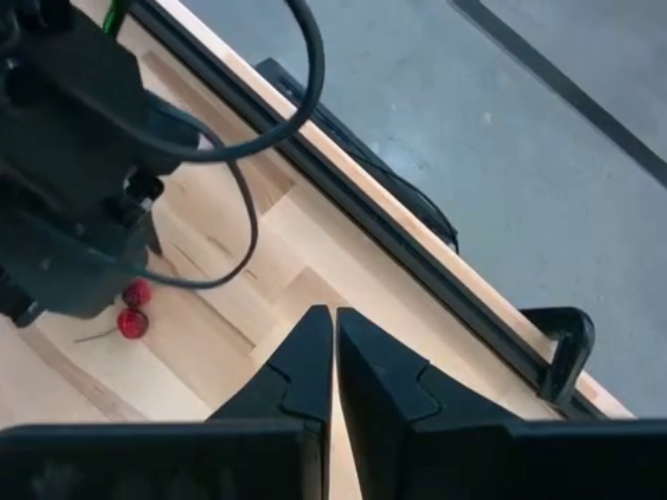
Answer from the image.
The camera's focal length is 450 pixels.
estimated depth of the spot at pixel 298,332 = 88 millimetres
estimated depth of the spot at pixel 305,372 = 70 millimetres
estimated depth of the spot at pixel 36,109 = 133 millimetres
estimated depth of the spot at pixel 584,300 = 1381 millimetres
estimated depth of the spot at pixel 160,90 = 372 millimetres
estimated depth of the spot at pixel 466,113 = 1425 millimetres
